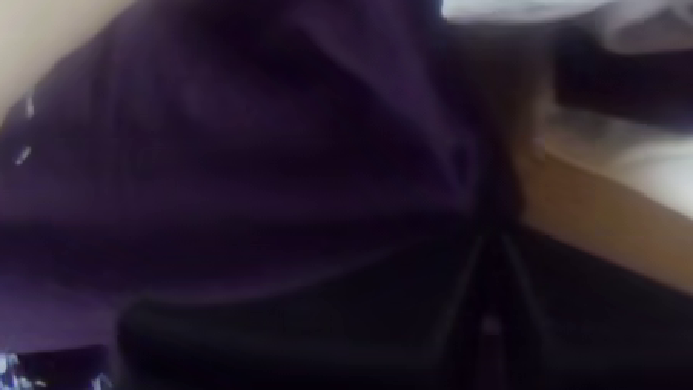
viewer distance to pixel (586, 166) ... 13 cm
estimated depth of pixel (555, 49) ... 12 cm
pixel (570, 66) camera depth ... 12 cm
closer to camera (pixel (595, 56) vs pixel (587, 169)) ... pixel (595, 56)
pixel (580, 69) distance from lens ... 12 cm
